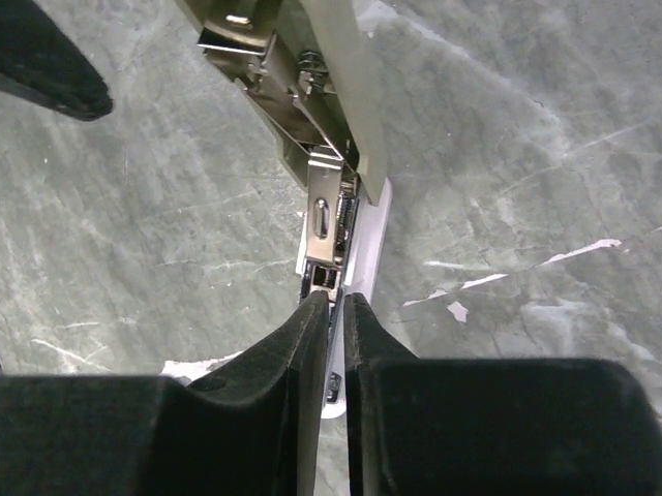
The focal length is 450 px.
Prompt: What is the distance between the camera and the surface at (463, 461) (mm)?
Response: 30 millimeters

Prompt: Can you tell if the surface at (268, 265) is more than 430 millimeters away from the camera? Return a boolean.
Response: False

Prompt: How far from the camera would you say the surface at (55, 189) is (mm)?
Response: 237 millimeters

